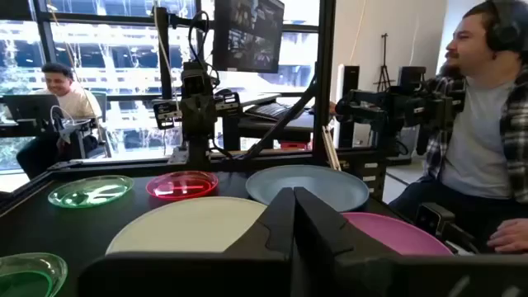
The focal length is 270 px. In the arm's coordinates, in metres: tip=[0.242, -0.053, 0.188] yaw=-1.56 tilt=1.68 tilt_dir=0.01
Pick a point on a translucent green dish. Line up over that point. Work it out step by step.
Translucent green dish: at (34, 272)
Going straight down, the gripper lands: below the image
Gap right in the image ≈ -0.306 m
Gap up in the image ≈ 0.192 m
Image right, in the arm's axes = (cos(yaw), sin(yaw)) = (cos(-1.56), sin(-1.56)) = (0.011, -1.000)
Image up, in the arm's axes = (-sin(yaw), cos(yaw)) = (1.000, 0.011)
Move = gap right × image right + gap up × image up = -0.306 × (0.011, -1.000) + 0.192 × (1.000, 0.011) = (0.189, 0.308) m
Target = tip + move = (0.242, -0.053) + (0.189, 0.308) = (0.431, 0.255) m
Distance to move = √(0.189² + 0.308²) = 0.361 m
Lined up already (within 0.02 m)? 0.361 ≥ 0.02, so no
